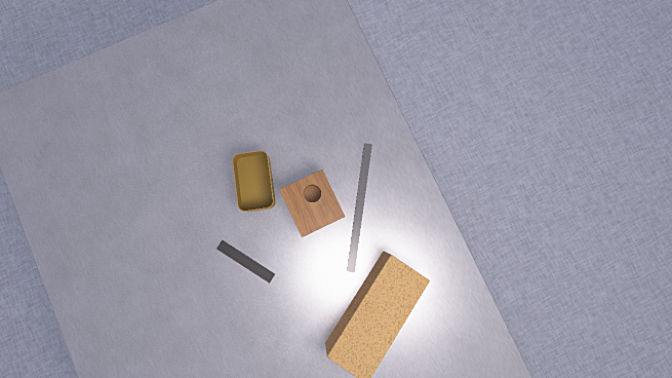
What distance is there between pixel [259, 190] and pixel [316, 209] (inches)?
~5.2 in
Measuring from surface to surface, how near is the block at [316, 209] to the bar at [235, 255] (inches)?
~3.5 in
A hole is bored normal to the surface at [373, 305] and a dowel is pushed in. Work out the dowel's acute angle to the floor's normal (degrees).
~0 deg
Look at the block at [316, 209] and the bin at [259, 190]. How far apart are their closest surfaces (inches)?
~0.5 in
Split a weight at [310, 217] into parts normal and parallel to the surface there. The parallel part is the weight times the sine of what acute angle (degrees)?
~0 deg
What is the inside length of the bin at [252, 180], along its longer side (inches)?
~4.3 in
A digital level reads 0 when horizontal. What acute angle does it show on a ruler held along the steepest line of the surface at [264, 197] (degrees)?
~0 deg
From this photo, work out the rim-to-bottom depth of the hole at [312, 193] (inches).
~1.2 in
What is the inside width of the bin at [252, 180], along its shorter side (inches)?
~2.6 in
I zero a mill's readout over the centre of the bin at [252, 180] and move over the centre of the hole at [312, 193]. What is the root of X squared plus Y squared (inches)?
~4.6 in
